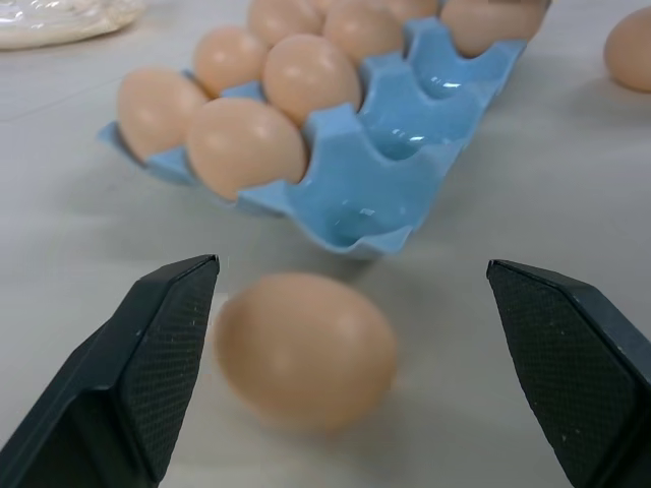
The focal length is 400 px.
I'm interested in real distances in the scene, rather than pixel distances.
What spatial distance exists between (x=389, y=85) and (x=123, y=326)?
0.15 meters

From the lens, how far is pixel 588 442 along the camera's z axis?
6.5 cm

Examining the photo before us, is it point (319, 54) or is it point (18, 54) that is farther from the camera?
point (18, 54)

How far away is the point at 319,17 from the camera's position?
0.722ft

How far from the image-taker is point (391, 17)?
0.19 m

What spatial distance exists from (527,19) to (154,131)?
196mm

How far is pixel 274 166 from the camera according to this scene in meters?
0.14

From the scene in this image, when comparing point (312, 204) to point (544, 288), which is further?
point (312, 204)

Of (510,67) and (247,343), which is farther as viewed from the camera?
(510,67)

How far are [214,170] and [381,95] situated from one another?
0.275 feet

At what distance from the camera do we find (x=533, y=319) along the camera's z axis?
3.23 inches

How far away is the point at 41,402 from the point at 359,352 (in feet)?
0.21

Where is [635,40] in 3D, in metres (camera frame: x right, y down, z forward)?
(0.165, -0.110, 0.211)

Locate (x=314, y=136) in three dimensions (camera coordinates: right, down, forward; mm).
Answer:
(-4, -41, 150)

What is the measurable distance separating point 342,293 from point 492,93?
127 millimetres

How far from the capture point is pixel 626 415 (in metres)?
0.06

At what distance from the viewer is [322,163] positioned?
0.15 m

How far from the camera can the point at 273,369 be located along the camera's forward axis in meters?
0.10

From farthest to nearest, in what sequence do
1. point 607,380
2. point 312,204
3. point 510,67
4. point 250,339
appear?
point 510,67 → point 312,204 → point 250,339 → point 607,380

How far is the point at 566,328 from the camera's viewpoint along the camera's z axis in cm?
7.1

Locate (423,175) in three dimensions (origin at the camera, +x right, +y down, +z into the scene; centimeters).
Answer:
(3.7, -2.6, 14.9)

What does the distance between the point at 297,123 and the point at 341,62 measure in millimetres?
30

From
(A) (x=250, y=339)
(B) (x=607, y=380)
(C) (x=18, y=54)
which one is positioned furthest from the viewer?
(C) (x=18, y=54)
